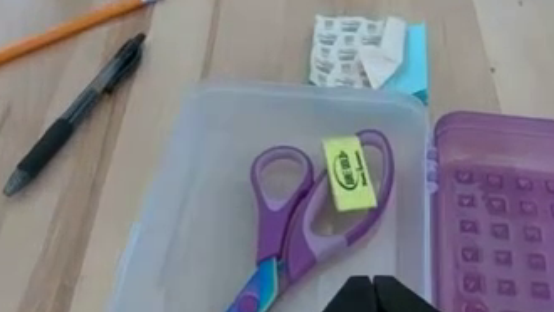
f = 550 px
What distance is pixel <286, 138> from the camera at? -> About 0.318 metres from the camera.
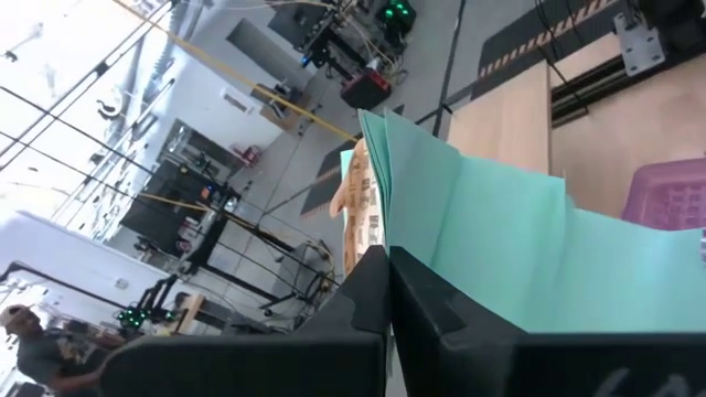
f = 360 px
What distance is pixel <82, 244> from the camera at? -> About 3.451 metres from the camera.
